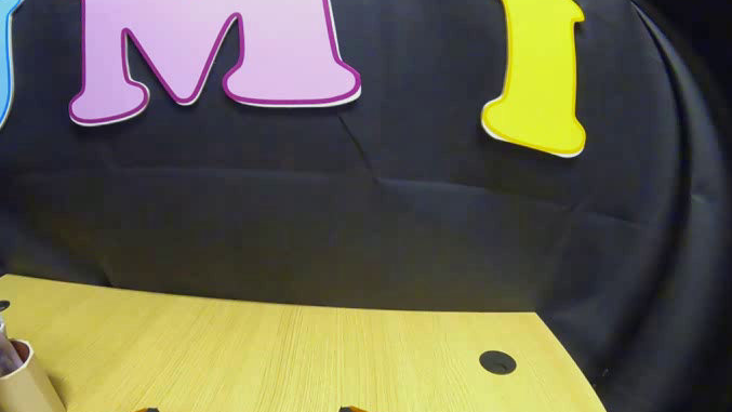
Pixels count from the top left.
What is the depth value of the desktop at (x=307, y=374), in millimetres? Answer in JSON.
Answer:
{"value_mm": 349}
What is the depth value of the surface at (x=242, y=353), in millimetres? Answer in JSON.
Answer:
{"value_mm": 372}
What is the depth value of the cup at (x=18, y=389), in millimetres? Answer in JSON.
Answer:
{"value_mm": 137}
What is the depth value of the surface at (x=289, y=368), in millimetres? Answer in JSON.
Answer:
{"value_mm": 358}
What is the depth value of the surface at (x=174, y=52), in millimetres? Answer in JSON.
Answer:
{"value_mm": 323}
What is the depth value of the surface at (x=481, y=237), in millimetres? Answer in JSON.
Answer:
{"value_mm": 482}
